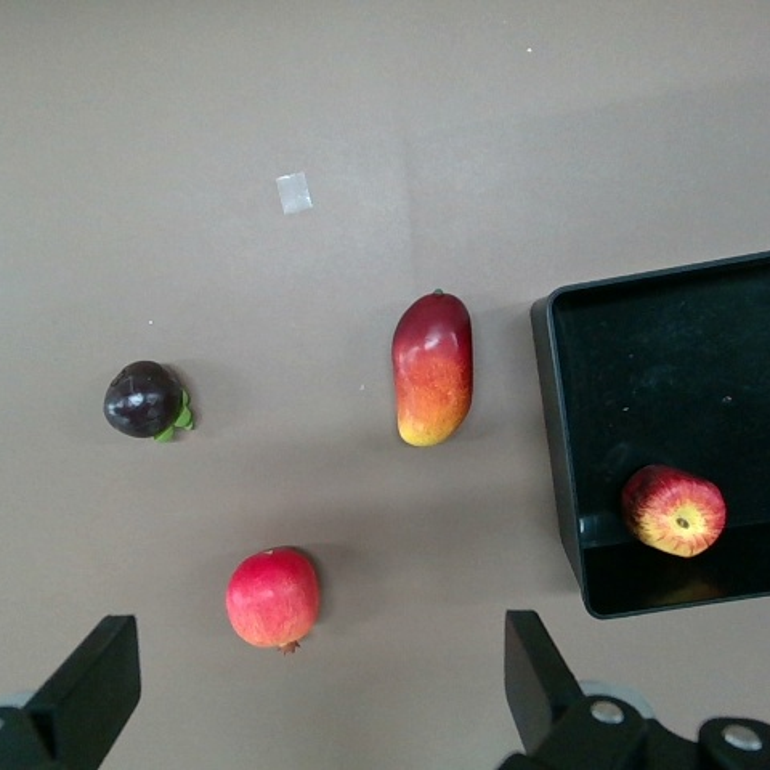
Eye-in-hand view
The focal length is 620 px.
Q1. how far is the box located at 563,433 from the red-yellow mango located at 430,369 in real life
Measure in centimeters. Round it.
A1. ~11 centimeters

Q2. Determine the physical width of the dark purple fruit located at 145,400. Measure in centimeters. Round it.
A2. ~6 centimeters

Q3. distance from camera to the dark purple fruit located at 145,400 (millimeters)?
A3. ~483 millimeters

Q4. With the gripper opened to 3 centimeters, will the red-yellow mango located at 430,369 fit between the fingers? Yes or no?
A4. no

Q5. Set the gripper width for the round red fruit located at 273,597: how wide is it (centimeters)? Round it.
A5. ~8 centimeters

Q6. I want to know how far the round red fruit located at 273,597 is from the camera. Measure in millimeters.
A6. ~493 millimeters

